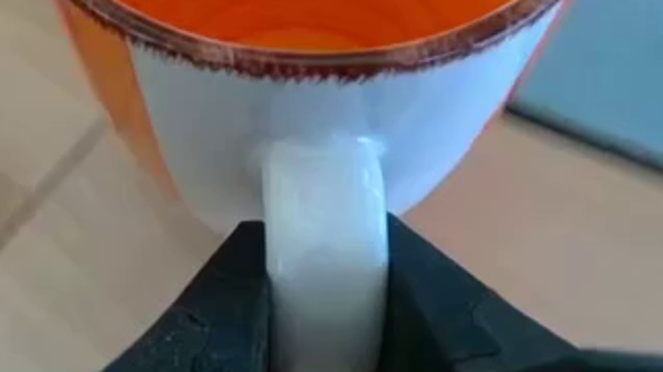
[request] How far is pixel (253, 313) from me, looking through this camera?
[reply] Approx. 75mm.
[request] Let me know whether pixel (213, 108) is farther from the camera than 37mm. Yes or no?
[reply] Yes.
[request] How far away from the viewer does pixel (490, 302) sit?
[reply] Approx. 82mm.
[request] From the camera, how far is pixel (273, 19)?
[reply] Approx. 166mm.
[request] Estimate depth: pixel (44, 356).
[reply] Approx. 219mm.
